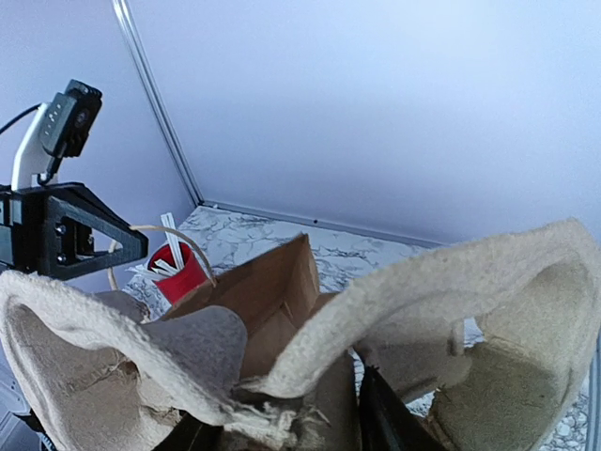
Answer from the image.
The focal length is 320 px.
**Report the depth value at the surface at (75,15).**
57.0 cm

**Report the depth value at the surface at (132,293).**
78.5 cm

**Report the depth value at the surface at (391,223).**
76.2 cm

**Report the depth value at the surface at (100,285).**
77.3 cm

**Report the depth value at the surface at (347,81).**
58.0 cm

